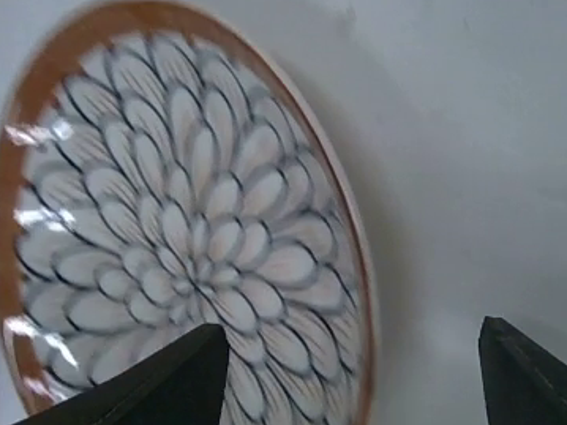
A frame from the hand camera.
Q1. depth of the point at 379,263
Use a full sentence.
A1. From the lens, the point at 379,263 is about 0.196 meters away.

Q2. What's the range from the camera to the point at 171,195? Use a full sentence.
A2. The z-distance from the camera to the point at 171,195 is 0.258 meters.

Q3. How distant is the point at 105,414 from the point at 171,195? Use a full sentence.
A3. The distance from the point at 171,195 to the point at 105,414 is 0.171 meters.

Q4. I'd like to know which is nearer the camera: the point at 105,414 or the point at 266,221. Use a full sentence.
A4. In this photo, of the point at 105,414 and the point at 266,221, the one closer to the camera is the point at 105,414.

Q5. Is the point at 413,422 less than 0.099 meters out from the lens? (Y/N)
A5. N

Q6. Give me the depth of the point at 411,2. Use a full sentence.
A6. Seen from the camera, the point at 411,2 lies at a depth of 0.182 meters.

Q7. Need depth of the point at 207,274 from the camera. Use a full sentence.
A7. The image puts the point at 207,274 at a depth of 0.249 meters.

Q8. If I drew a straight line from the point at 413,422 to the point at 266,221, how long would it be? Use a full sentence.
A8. Measured in 3D, the distance from the point at 413,422 to the point at 266,221 is 0.086 meters.

